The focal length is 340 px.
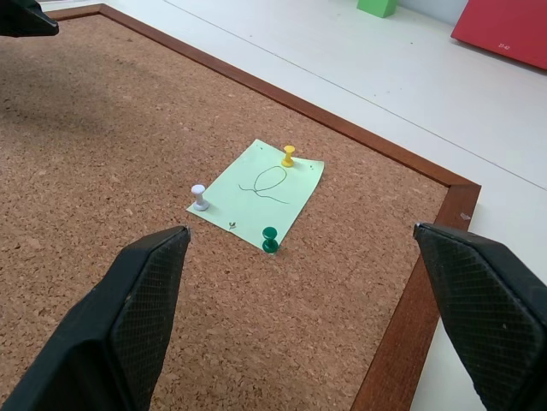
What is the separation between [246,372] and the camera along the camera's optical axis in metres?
0.121

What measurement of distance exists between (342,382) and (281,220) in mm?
80

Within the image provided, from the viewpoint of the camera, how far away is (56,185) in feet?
0.545

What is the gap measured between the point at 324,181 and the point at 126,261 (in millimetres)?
148

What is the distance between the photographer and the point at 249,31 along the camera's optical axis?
1.269 feet

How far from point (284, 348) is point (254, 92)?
198 millimetres

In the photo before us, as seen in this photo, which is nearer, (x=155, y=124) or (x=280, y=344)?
(x=280, y=344)

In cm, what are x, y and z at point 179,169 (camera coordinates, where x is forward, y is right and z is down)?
(18.9, -5.0, -2.1)

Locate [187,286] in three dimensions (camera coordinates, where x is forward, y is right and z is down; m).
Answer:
(0.141, -0.034, 0.034)

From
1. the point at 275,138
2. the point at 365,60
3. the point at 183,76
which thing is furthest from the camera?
the point at 365,60

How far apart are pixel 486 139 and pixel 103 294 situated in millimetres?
336

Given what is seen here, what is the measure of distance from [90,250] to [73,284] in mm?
17

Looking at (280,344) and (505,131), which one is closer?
(280,344)

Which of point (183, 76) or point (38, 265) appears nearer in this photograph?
point (38, 265)

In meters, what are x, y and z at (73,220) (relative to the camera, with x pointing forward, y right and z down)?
(0.153, -0.089, 0.007)

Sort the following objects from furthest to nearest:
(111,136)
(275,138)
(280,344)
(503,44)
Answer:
(503,44), (275,138), (111,136), (280,344)

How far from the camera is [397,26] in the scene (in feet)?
1.646

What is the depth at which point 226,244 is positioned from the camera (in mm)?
159

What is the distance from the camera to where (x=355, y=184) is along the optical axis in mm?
207

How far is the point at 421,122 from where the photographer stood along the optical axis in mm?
300

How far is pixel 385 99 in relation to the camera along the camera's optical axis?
0.320 m

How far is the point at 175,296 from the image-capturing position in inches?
3.58

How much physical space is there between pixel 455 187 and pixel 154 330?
0.687ft
